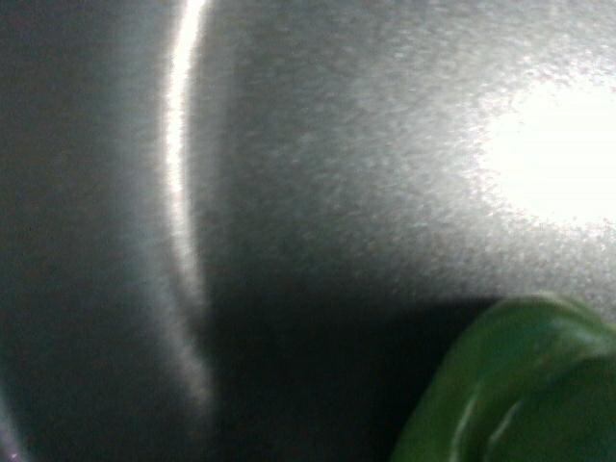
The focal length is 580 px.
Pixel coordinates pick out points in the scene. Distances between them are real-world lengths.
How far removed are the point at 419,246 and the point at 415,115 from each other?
0.081 feet

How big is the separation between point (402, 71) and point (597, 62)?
36mm

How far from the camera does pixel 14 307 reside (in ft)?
0.291

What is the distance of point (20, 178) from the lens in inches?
3.60

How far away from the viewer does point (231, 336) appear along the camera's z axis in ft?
0.365

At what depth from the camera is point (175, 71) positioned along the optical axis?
0.357ft

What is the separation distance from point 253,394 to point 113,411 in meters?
0.026

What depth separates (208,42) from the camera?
0.110m

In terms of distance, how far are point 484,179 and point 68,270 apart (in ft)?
0.247

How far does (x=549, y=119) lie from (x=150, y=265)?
7.8 centimetres

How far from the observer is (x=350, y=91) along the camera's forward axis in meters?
0.110

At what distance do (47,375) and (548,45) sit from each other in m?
0.103

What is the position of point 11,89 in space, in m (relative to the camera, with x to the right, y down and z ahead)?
(-0.045, -0.022, 0.090)

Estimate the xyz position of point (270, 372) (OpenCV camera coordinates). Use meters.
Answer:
(-0.007, 0.027, 0.112)

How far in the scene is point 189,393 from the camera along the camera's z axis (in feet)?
0.350

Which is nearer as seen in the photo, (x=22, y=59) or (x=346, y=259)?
(x=22, y=59)

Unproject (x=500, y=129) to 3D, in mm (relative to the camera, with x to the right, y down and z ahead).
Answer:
(36, -19, 110)

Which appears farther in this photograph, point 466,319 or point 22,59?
point 466,319

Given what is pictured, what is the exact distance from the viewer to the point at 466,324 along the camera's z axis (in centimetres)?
11.1

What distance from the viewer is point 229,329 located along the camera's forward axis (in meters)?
0.111
